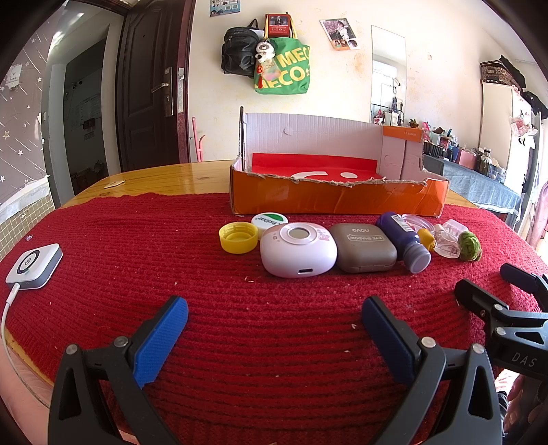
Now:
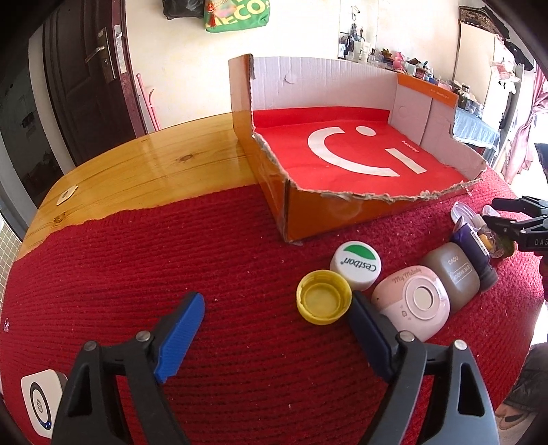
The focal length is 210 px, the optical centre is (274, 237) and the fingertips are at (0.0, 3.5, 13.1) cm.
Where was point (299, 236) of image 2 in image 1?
[242, 210]
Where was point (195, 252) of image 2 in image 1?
[180, 212]
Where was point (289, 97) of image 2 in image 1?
[287, 145]
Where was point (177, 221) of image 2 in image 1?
[179, 201]
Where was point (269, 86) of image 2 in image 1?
[271, 135]
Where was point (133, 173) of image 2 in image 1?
[165, 180]
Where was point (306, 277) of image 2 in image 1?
[229, 225]
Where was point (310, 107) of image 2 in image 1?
[303, 154]
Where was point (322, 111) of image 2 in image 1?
[313, 158]
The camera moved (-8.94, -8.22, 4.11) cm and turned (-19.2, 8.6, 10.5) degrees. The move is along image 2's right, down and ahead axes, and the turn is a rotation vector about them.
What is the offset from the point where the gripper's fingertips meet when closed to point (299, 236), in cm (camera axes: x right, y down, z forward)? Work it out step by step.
Match in image 1: (242, 210)
Lens distortion: small
Without the rotation = (242, 210) rotated by (19.2, -8.6, -10.5) degrees = (191, 141)
Shift in x = 191 - 299 = -108 px
Pixels from centre = 191 - 274 = -83 px
Depth = (focal length * move right - pixels from centre * move ahead) / shift = (210 * (-8.94) - (-83) * 4.11) / (-108) = (-1877.4 - (-341.13)) / (-108) = -1536.27 / (-108) = 14.2 cm
Right of the camera = (x - centre x) * depth / focal length = (299 - 274) * 14.2 / 210 = 1.7 cm
Down from the camera = (y - centre y) * depth / focal length = (236 - 237) * 14.2 / 210 = -0.1 cm
From the fingertips = (right, down, depth) - fingertips = (1.7, -0.1, 14.2) - (0.0, 3.5, 13.1) = (1.7, -3.6, 1.1) cm
Would the fingertips close on that exact spot? no
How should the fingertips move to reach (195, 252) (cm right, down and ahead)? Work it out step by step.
Match in image 1: (180, 212)
Lens distortion: small
Without the rotation = (180, 212) rotated by (19.2, -8.6, -10.5) degrees = (117, 154)
Shift in y = 154 - 252 = -98 px
Pixels from centre = 154 - 237 = -83 px
Depth = (focal length * move down - pixels from centre * move ahead) / shift = (210 * (-8.22) - (-83) * 4.11) / (-98) = (-1726.2 - (-341.13)) / (-98) = -1385.07 / (-98) = 14.1 cm
Right of the camera ~ -5.6 cm
Down from the camera ~ 1.0 cm
From the fingertips = (right, down, depth) - fingertips = (-5.6, 1.0, 14.1) - (0.0, 3.5, 13.1) = (-5.6, -2.5, 1.0) cm
Would the fingertips close on that exact spot? no
